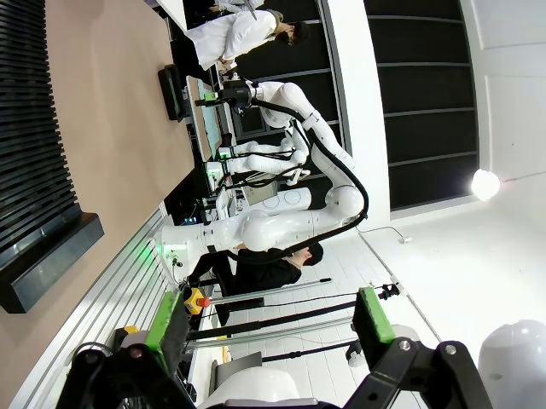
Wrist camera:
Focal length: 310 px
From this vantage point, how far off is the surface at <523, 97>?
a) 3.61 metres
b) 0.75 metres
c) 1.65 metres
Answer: a)
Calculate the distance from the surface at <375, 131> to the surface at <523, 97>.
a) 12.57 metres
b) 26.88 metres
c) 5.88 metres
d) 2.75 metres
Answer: d)
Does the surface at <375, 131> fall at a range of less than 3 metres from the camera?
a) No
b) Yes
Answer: a)
